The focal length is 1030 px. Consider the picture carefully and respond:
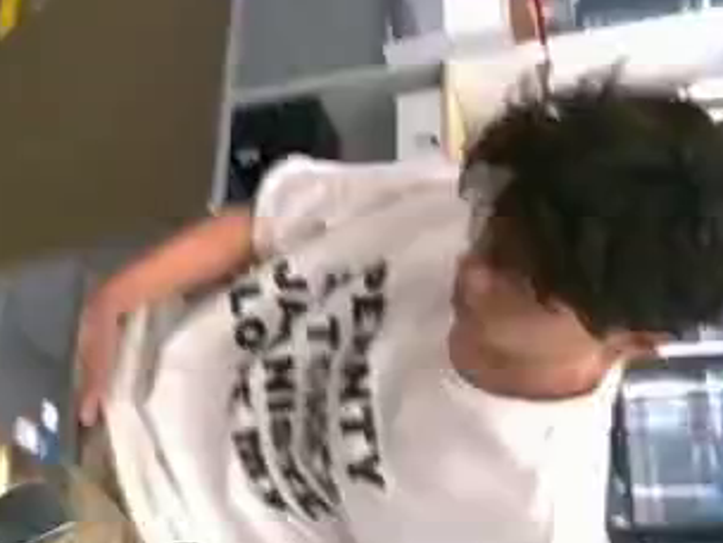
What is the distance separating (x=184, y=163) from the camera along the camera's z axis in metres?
0.398

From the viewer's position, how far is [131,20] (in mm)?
456

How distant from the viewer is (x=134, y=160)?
1.358 ft

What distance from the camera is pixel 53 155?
44.0 centimetres

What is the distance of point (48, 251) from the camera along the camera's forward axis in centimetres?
41.3
